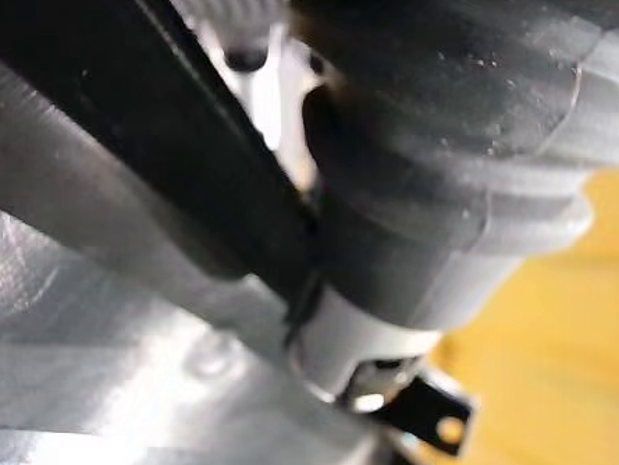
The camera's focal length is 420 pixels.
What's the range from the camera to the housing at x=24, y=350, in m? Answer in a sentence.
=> The depth of the housing at x=24, y=350 is 0.089 metres.
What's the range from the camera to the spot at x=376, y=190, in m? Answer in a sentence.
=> The depth of the spot at x=376, y=190 is 0.068 metres.
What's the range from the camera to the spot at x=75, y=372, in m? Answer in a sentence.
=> The depth of the spot at x=75, y=372 is 0.096 metres.
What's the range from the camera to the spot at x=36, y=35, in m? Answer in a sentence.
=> The depth of the spot at x=36, y=35 is 0.073 metres.
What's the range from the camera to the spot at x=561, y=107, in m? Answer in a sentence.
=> The depth of the spot at x=561, y=107 is 0.064 metres.
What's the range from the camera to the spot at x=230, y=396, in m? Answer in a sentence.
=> The depth of the spot at x=230, y=396 is 0.122 metres.
